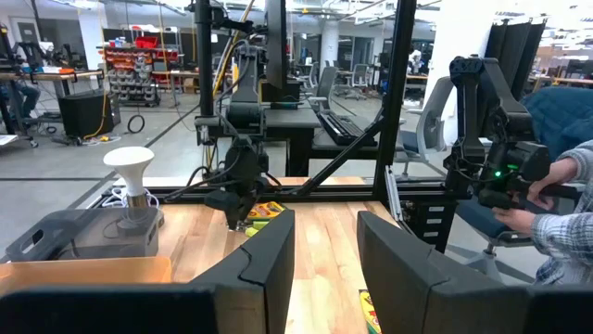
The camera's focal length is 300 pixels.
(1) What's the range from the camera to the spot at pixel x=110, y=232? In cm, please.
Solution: 55.6 cm
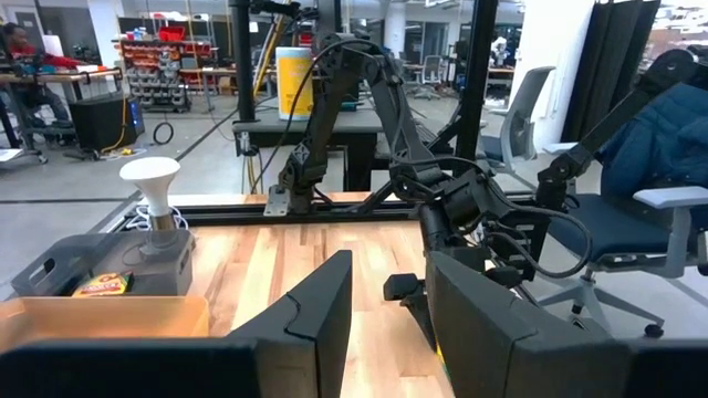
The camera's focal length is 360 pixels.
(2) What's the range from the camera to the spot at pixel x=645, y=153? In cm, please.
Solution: 147.0 cm
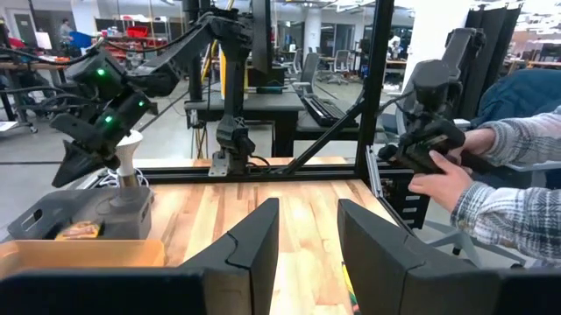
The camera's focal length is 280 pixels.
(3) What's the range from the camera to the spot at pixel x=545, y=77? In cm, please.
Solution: 138.7 cm
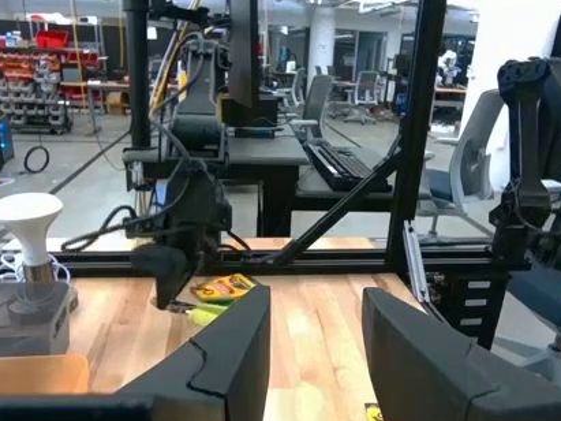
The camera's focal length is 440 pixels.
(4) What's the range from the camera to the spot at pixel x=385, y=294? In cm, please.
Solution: 9.9 cm
